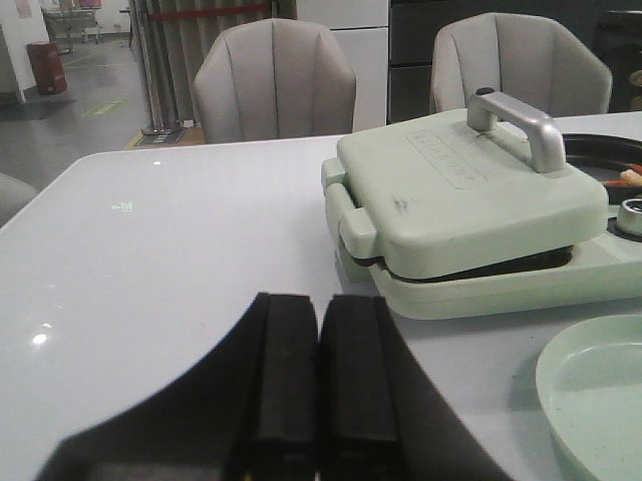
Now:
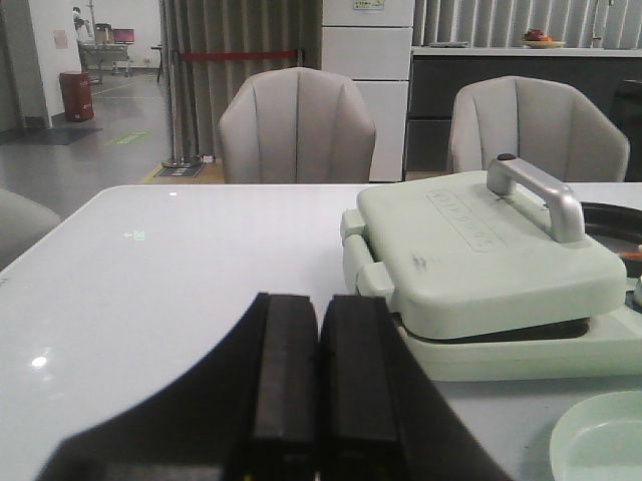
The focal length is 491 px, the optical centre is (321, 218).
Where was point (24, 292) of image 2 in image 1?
[5, 266]
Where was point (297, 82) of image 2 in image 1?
[271, 34]
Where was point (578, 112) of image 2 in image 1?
[560, 46]
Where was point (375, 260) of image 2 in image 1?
[356, 206]
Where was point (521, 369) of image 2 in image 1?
[506, 302]
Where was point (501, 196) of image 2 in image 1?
[481, 133]
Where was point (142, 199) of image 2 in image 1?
[120, 166]
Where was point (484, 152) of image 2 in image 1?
[466, 93]
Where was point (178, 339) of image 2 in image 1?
[164, 301]
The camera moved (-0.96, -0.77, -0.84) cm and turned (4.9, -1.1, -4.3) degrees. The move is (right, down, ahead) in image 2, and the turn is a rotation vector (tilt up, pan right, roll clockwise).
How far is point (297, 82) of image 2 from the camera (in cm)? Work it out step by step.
Same point in image 1: (271, 34)
Lens distortion: small
With the camera's turn undone = (271, 34) rotated by (-4.9, 1.1, 4.3) degrees = (294, 78)
Disparity in y = 78 - 82 = -4 px, too small to triangulate
Depth: about 162.9 cm
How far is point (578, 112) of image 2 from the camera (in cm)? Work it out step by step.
Same point in image 1: (560, 46)
Lens distortion: small
With the camera's turn undone = (560, 46) rotated by (-4.9, 1.1, 4.3) degrees = (576, 109)
Disparity in y = 109 - 112 = -3 px, too small to triangulate
Depth: about 137.0 cm
